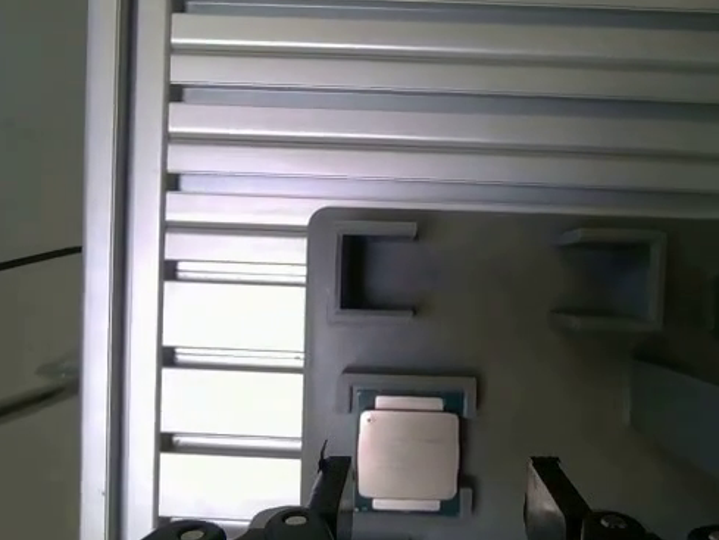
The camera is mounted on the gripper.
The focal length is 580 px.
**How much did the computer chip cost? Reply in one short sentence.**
I can't tell the chip's price from the photo.

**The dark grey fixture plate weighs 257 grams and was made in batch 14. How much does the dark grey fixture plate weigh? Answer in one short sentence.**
The dark grey fixture plate weighs 257 grams.

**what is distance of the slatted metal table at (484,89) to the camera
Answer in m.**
0.260

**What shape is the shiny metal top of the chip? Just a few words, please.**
Roughly square with rounded corners

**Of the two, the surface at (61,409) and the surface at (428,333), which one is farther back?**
surface at (61,409)

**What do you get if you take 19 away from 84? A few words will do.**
It's 65

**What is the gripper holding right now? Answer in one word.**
Nothing

